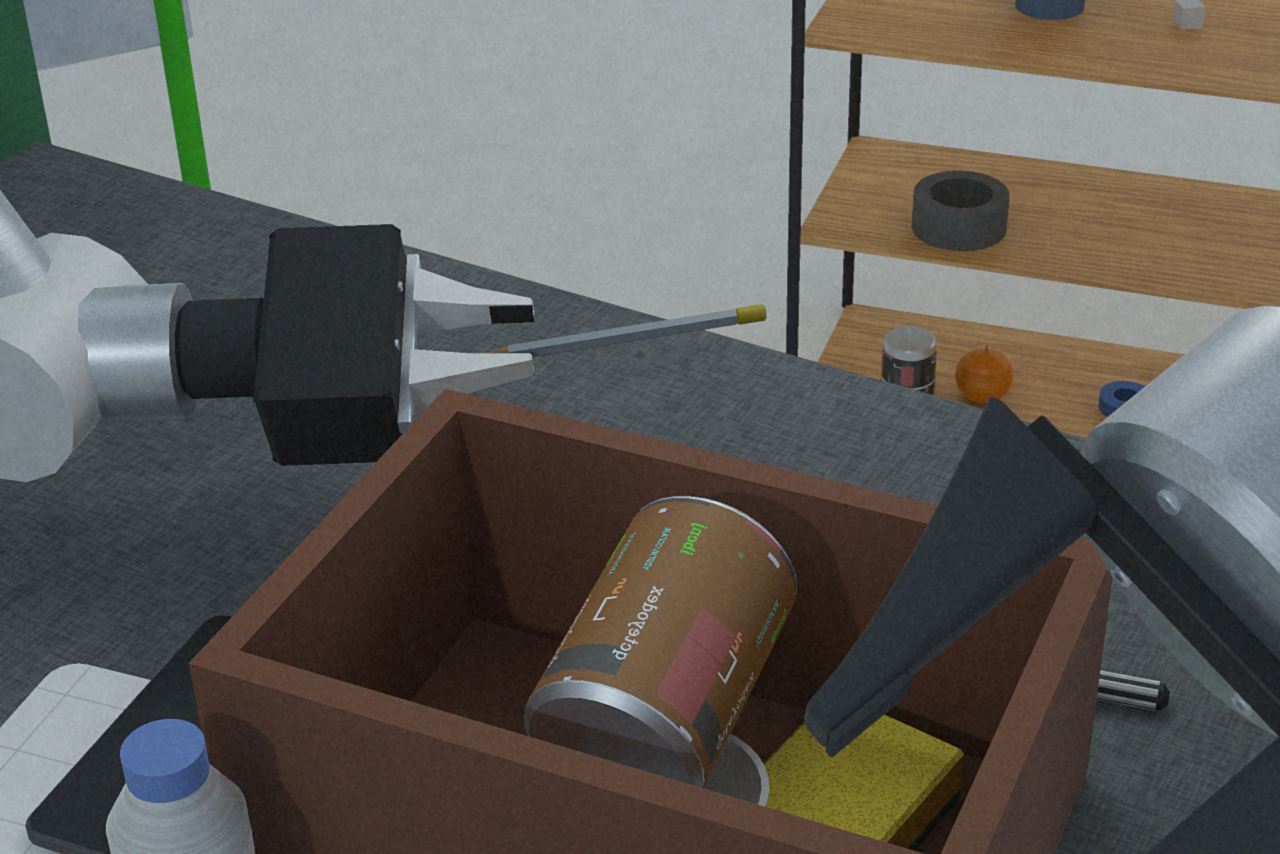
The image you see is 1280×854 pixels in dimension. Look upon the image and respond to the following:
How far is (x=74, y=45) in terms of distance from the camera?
2.091 m

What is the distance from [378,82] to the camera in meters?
3.585

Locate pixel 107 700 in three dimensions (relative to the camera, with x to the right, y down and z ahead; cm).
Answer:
(-23.9, 12.3, 96.0)

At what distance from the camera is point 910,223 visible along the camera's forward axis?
2609 millimetres

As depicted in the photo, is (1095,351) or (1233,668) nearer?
(1233,668)

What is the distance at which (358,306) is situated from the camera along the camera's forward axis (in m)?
0.993

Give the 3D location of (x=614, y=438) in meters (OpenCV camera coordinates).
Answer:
(-0.011, 0.005, 0.910)

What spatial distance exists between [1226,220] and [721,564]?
192.0cm

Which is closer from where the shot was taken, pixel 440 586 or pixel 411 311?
pixel 440 586

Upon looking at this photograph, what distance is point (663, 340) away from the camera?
120.4 centimetres

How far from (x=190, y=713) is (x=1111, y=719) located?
405 millimetres

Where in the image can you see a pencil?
(640,331)

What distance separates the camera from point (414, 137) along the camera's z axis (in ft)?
11.199

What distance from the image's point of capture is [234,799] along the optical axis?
2.573ft

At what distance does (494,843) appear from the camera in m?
0.777

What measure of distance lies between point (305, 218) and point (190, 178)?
92.2 cm

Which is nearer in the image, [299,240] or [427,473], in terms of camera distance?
[427,473]

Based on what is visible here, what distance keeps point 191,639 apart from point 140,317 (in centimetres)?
15.1
